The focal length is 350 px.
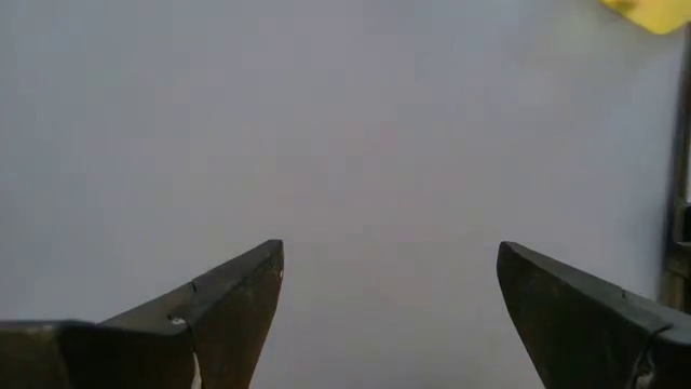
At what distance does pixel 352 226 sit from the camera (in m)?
0.271

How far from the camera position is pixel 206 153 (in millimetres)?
260

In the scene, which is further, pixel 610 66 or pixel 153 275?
pixel 610 66

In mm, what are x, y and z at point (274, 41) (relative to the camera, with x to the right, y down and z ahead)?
(-63, -135, 300)

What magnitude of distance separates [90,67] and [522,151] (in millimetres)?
368

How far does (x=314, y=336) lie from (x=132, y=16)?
0.285 m

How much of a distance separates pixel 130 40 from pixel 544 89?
0.384 m

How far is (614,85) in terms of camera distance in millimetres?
385

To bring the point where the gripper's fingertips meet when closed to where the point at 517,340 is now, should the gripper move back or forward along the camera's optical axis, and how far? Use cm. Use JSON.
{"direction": "back", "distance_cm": 2.5}

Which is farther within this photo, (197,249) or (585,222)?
(585,222)

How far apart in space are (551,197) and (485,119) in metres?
0.095

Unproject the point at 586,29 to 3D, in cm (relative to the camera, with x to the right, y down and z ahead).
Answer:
(27.6, -19.5, 40.0)

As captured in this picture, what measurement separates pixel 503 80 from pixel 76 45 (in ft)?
1.216

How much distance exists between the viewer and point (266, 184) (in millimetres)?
264

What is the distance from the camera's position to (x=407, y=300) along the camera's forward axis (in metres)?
0.265

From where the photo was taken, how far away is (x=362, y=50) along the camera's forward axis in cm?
31.9

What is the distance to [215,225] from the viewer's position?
248mm

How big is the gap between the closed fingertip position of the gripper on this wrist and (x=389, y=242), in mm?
167

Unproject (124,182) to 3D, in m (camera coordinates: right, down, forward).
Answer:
(-0.156, -0.011, 0.241)

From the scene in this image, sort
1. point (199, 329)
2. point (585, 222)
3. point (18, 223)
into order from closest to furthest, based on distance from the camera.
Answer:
point (199, 329), point (18, 223), point (585, 222)

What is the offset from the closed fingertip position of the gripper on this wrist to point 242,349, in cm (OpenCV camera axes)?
(-3.4, 1.6, -3.0)

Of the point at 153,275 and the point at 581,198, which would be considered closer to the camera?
the point at 153,275

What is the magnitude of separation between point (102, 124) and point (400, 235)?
0.769ft

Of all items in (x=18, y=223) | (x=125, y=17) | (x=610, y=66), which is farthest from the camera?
(x=610, y=66)

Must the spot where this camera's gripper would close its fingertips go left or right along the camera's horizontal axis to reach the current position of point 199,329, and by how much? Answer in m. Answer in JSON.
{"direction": "left", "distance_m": 0.036}

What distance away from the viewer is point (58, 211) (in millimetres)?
227

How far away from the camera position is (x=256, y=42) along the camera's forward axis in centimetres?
29.5
